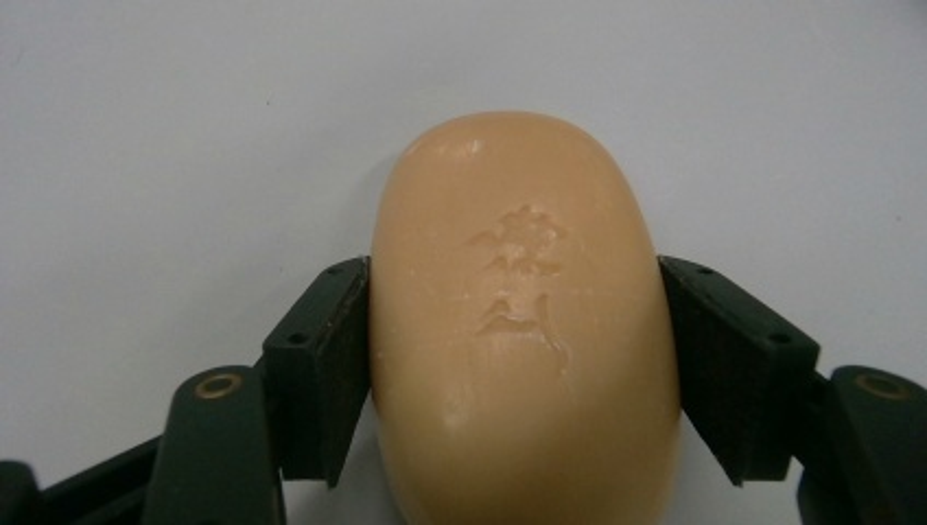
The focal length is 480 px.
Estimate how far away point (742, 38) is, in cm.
14.7
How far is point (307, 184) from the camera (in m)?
0.13
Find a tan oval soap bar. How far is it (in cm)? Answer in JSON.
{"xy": [523, 355], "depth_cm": 7.3}
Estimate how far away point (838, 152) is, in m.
0.13
